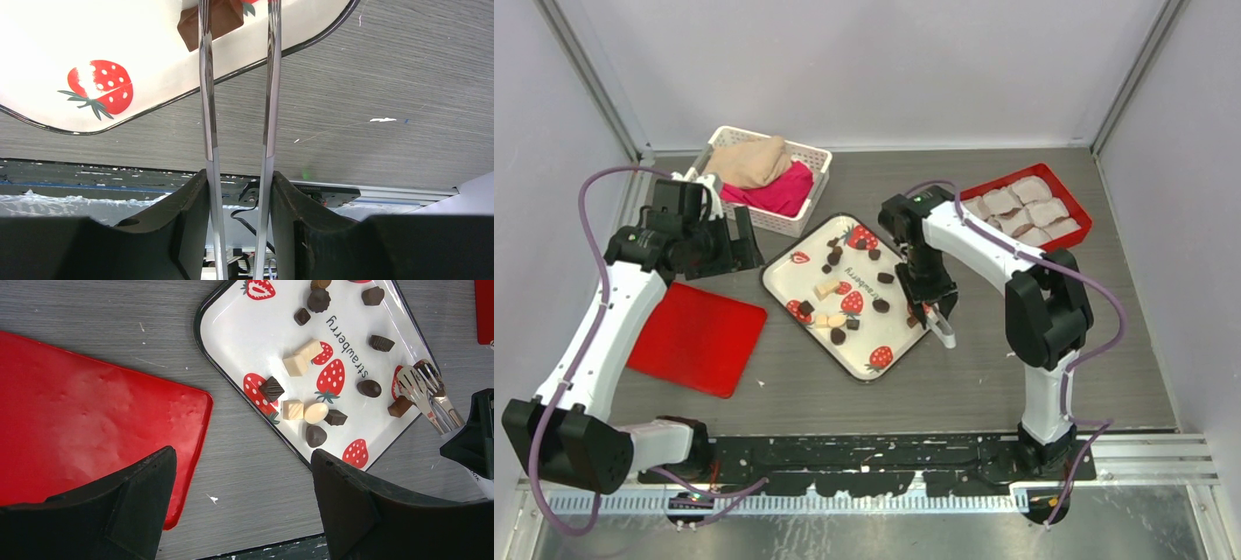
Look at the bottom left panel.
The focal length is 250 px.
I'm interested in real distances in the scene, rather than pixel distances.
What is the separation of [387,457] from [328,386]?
7.43 inches

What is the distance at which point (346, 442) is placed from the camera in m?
0.405

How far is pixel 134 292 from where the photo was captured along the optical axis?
0.276m

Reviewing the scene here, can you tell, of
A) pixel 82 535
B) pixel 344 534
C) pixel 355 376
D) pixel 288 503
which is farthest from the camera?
pixel 288 503

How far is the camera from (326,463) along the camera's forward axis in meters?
0.120

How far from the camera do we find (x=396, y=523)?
0.212ft

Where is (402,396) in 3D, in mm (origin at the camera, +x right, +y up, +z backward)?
(253, 40, -407)

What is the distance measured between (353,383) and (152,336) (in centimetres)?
28.9

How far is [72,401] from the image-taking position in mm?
284

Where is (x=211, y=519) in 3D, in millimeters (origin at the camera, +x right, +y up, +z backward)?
(-53, -145, -374)

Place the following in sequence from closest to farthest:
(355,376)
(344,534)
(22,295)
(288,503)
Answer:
(344,534) < (22,295) < (355,376) < (288,503)

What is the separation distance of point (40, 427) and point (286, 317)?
32.2 centimetres

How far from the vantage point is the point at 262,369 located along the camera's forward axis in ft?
1.101

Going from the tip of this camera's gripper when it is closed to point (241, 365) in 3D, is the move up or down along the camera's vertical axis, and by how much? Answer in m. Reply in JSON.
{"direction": "up", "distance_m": 0.090}

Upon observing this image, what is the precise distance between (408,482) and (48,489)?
1.886 ft

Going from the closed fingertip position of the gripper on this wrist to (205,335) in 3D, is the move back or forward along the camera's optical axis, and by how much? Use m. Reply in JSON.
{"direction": "forward", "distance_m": 0.151}

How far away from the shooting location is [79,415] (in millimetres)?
290

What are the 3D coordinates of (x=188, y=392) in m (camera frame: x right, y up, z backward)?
(-0.073, 0.037, -0.317)

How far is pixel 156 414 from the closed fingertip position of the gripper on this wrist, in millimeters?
199

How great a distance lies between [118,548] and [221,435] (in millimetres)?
266

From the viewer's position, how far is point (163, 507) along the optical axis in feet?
0.411

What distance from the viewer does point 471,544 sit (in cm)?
4.8

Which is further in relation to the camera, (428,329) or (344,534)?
(428,329)

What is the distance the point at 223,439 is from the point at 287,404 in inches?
3.96

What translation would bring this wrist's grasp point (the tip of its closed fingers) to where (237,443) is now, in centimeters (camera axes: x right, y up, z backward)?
(-1.0, -1.4, -20.7)

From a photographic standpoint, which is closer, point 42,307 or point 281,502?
point 42,307

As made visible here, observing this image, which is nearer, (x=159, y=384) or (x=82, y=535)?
(x=82, y=535)
